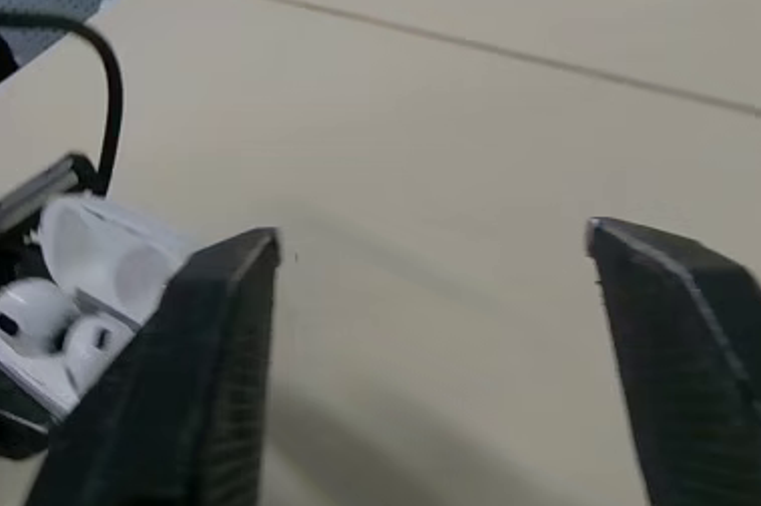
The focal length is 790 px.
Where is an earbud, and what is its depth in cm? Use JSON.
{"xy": [33, 314], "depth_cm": 16.2}
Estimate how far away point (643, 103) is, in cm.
32.6
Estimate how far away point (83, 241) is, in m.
0.17
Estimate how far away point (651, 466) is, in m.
0.08
